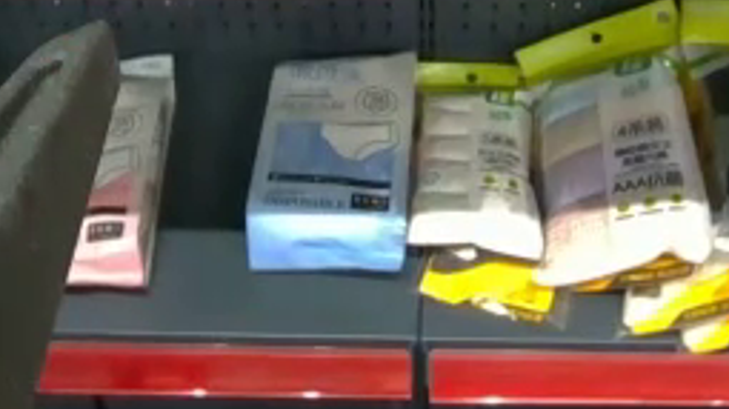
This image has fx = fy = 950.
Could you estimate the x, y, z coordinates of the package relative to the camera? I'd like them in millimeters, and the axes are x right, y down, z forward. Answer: (-56, 77, 711)
